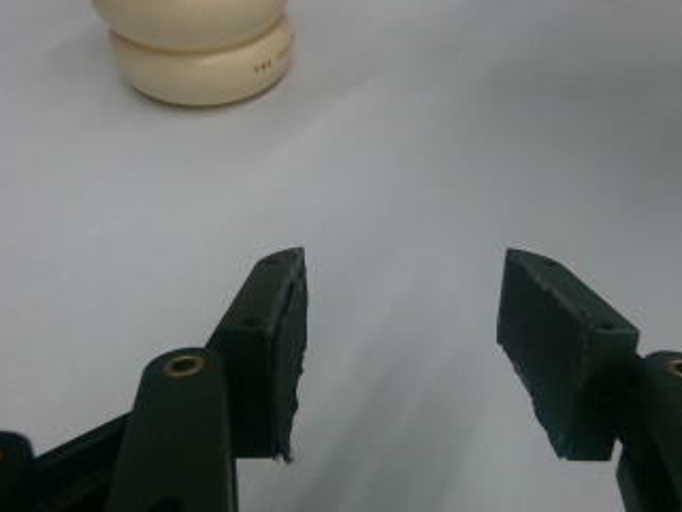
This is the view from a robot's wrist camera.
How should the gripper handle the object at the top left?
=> Grip its sides gently.
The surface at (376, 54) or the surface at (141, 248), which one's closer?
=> the surface at (141, 248)
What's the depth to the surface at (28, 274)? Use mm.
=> 199 mm
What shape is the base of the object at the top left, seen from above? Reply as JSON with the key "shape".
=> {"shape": "round"}
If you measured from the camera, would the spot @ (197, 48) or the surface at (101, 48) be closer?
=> the spot @ (197, 48)
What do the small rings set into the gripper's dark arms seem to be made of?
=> Brass-coloured metal
